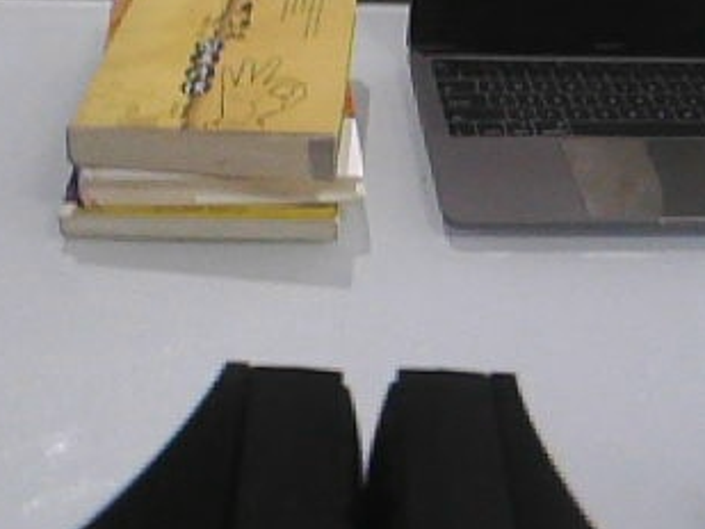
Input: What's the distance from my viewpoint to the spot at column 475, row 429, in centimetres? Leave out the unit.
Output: 10.3
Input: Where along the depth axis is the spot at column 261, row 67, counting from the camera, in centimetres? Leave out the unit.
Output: 64.5
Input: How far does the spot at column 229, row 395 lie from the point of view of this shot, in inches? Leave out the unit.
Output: 4.3
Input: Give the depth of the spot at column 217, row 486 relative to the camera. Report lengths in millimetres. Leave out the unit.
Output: 95
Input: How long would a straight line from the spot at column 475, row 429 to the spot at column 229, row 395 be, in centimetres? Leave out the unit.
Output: 2.4
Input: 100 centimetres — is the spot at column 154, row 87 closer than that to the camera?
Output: Yes
